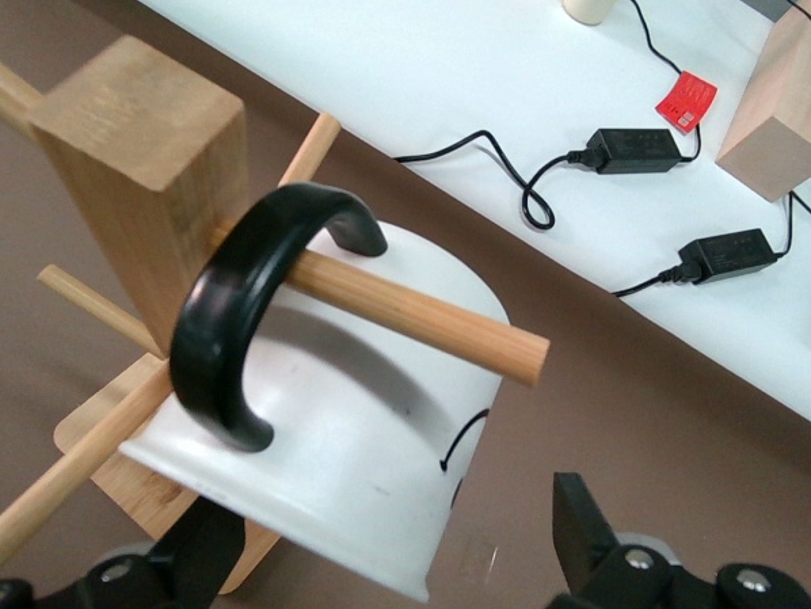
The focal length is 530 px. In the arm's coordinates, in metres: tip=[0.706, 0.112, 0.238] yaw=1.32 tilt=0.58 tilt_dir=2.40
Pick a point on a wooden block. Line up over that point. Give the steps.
Wooden block: pixel (141, 137)
Going straight down, the gripper lands at: (401, 488)
Error right in the image ~ -0.066 m
Error up in the image ~ 0.051 m
Image right, in the arm's axes = (cos(yaw), sin(yaw)) = (cos(1.32), sin(1.32)) = (0.248, 0.969)
Image up, in the arm's axes = (-sin(yaw), cos(yaw)) = (-0.969, 0.248)
Move = error right * image right + error up * image up = -0.066 * (0.248, 0.969) + 0.051 * (-0.969, 0.248) = (-0.066, -0.051) m
Target = tip + move = (0.706, 0.112) + (-0.066, -0.051) = (0.640, 0.061) m
Distance to move = sqrt((-0.066)**2 + (-0.051)**2) = 0.083 m
Lined up before moving (within 0.02 m)? 0.083 >= 0.02, so no
